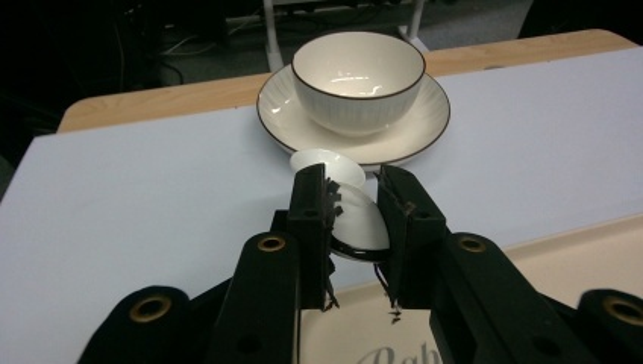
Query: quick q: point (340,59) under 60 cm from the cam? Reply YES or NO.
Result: YES.
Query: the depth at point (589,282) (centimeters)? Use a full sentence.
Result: Point (589,282) appears at a camera distance of 21.8 cm.
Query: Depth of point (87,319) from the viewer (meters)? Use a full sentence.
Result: The camera is separated from point (87,319) by 0.208 m.
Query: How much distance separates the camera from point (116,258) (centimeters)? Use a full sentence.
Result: From the viewpoint of this photo, point (116,258) is 23.7 cm away.
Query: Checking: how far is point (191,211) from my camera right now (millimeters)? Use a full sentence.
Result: The estimated depth of point (191,211) from the camera is 265 mm.
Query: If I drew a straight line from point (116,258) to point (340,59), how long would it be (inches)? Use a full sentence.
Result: Point (340,59) lies at a distance from point (116,258) of about 10.2 in.
